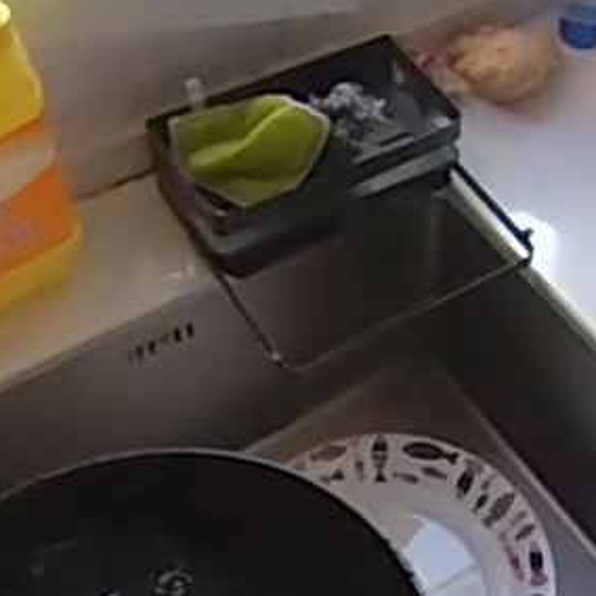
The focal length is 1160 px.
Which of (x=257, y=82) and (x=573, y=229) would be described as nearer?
(x=257, y=82)

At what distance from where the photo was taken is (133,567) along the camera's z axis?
2.011 ft

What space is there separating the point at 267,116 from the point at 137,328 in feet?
0.577

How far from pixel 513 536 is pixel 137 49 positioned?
456 millimetres

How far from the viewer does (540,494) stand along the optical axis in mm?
892

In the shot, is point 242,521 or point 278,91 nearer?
point 242,521

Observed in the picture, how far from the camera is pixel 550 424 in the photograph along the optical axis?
87.5 cm

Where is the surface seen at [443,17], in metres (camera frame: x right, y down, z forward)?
(0.122, -0.235, 0.965)

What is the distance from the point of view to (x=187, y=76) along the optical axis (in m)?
0.842

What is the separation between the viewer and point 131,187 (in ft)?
2.923

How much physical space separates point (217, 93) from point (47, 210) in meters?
0.155

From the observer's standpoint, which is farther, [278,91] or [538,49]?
[538,49]

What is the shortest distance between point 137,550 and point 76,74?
349 millimetres

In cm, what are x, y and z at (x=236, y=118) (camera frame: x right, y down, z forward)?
(-4.3, -12.8, 84.2)

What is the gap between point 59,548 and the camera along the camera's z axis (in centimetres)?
61.3

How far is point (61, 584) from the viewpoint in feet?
2.001

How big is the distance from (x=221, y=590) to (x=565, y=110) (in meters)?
0.519

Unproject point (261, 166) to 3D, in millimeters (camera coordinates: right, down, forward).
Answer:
(-24, -91, 816)

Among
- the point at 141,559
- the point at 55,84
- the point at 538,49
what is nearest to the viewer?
the point at 141,559

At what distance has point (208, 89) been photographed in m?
0.850

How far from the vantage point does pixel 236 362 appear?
0.897m

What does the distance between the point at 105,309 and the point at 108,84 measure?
155 millimetres

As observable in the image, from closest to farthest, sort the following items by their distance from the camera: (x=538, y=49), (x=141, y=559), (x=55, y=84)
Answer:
(x=141, y=559)
(x=55, y=84)
(x=538, y=49)
